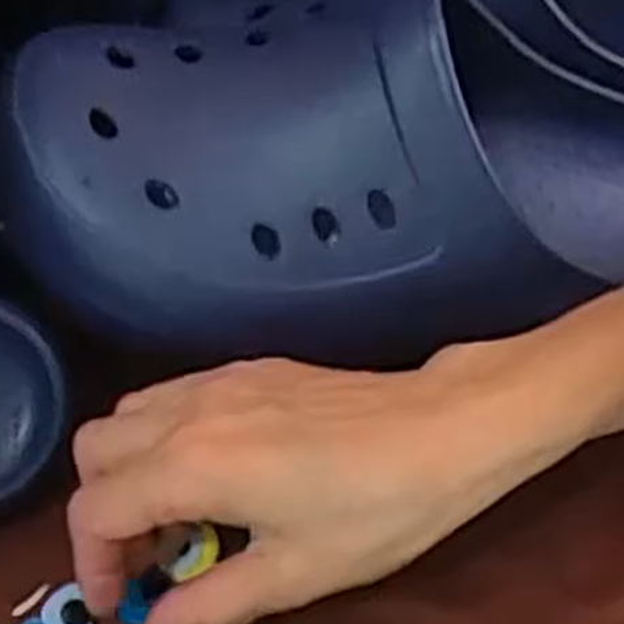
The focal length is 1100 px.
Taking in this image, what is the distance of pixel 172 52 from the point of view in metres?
0.383

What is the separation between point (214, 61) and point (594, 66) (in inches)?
5.63

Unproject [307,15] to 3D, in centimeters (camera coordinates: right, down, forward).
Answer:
(-0.2, -11.3, 43.7)

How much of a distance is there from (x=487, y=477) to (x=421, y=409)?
27mm

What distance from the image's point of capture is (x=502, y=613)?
0.373m

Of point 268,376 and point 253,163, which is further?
point 253,163

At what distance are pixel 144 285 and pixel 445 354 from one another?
0.102 meters

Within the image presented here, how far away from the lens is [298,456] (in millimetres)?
307

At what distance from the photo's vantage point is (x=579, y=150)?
0.438 m

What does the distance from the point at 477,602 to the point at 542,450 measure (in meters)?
0.090

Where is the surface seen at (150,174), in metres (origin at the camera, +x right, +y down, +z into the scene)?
(-0.053, -0.044, 0.364)

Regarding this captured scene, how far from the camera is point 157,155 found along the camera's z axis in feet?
1.202

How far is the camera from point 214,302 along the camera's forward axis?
1.203ft

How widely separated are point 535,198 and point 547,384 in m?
0.131

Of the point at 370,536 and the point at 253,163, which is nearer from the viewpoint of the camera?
the point at 370,536

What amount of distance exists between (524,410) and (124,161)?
153 millimetres

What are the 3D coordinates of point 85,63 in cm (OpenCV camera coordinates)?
(-7.5, -8.2, 37.3)

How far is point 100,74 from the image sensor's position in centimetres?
37.3

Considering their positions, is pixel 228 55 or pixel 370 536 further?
pixel 228 55

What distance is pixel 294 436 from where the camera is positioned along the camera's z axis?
0.310m

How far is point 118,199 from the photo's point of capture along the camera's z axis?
360 mm
